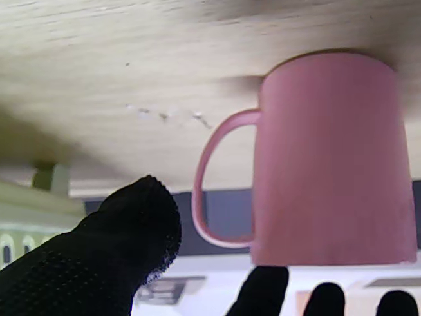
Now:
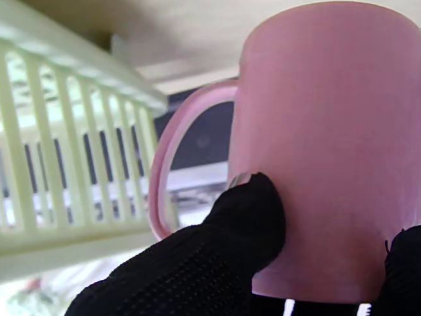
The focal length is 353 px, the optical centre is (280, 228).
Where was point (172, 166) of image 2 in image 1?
hidden
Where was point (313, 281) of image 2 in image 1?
out of view
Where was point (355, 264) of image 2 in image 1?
out of view
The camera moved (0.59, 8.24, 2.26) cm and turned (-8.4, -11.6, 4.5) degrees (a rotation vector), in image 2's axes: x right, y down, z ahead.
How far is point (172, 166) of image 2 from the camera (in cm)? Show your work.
Same point in image 1: hidden, so can't triangulate
Depth by eye ≈ 61.1 cm
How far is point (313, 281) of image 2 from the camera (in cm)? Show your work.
Same point in image 1: out of view, so can't triangulate
Depth by eye ≈ 11.0 cm
